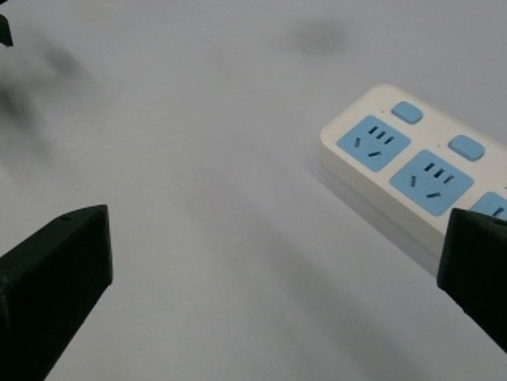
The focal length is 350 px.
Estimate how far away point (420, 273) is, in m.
0.202
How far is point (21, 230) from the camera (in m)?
0.281
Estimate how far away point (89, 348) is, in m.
0.222
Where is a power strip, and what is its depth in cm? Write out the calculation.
Location: (422, 165)
Edge pixels: (420, 242), (479, 135)
Span in pixels = √((479 − 420)² + (242 − 135)²) = 122 px
Actual span ≈ 7.5 cm
Distance from the camera = focal length × actual span / span in pixels = 350 × 7.5 / 122 = 21.5 cm
